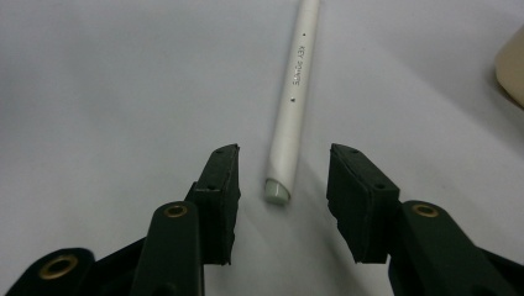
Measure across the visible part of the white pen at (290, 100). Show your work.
True size ≈ 1.2 cm
Edge pixels: (281, 99), (304, 102)
Apparent size = √((304 - 281)² + (102 - 99)²) = 23 px
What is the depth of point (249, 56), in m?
0.16
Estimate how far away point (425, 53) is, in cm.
15.9
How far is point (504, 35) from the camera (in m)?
0.17
